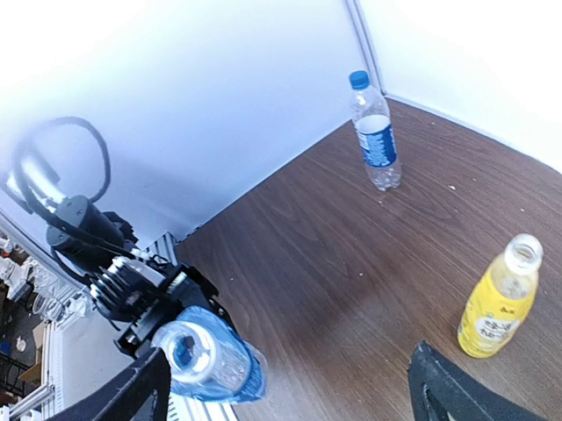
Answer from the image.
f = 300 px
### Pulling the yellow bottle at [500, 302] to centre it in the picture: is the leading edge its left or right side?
Left.

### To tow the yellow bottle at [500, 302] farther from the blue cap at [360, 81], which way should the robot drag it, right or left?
Right.

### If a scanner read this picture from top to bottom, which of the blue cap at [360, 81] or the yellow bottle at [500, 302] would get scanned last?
The yellow bottle.

